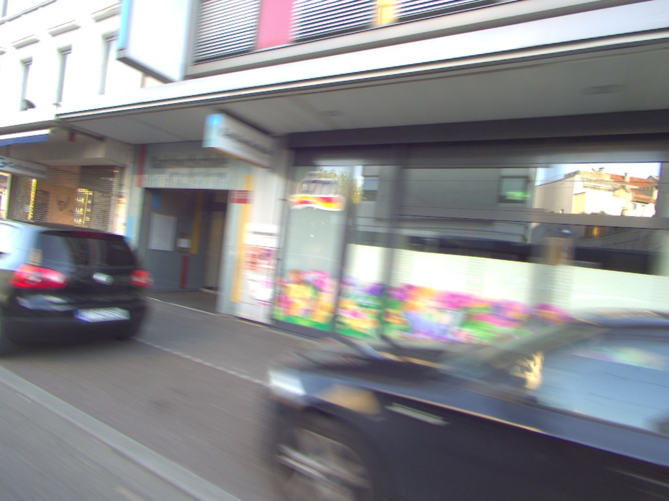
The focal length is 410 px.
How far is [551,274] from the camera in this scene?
17.6 ft

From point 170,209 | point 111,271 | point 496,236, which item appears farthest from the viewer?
point 496,236

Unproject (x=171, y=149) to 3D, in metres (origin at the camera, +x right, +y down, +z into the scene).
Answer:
(-3.61, -2.15, 9.08)

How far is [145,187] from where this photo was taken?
9429 millimetres

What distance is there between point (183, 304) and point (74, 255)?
3.46 meters

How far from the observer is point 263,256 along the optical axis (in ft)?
24.9

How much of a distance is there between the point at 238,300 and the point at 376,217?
3.05 meters

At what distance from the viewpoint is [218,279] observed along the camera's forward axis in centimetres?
1117

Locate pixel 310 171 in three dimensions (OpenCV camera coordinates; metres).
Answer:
(-0.43, -1.33, 7.27)

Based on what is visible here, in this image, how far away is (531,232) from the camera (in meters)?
8.66

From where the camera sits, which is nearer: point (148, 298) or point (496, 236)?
point (148, 298)

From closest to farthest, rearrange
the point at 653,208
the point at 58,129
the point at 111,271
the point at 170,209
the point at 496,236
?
the point at 111,271
the point at 653,208
the point at 58,129
the point at 170,209
the point at 496,236

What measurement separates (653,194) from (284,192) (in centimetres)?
589

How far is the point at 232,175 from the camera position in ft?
26.7

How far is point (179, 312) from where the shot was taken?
8.20 m

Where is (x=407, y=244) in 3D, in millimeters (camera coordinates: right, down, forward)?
(1453, -103, 8240)

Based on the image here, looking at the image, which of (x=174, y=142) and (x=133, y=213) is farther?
(x=133, y=213)

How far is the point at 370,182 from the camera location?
737 cm

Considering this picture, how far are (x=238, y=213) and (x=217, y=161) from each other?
1.19m

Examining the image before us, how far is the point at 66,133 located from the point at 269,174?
5.34m

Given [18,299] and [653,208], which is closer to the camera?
[18,299]

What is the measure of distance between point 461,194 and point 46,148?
34.3 ft

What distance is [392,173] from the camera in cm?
728
